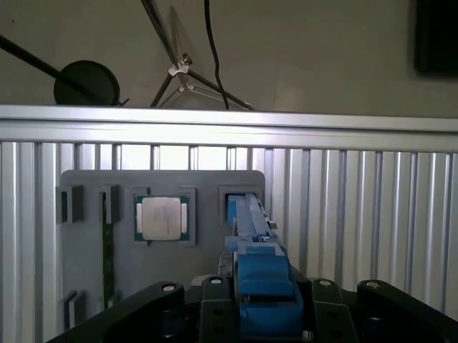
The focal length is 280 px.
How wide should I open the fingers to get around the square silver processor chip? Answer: approximately 3.8 cm
